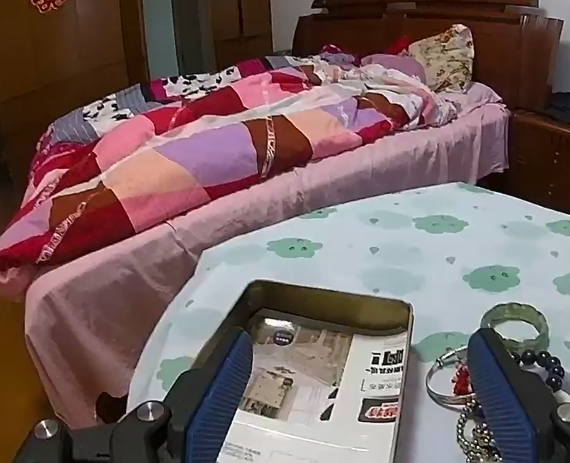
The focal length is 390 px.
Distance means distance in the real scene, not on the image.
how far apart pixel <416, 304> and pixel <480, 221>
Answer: About 18.1 cm.
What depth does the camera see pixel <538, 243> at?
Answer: About 40.1 cm.
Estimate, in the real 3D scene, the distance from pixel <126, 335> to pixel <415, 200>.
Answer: About 70.9 cm.
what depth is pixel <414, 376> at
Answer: About 28.8 cm.
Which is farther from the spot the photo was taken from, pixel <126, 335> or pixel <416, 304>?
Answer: Pixel <126, 335>.
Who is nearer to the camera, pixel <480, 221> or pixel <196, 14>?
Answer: Pixel <480, 221>.
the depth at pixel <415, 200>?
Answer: About 52.6 cm.
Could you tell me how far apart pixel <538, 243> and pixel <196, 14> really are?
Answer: About 349.6 cm.
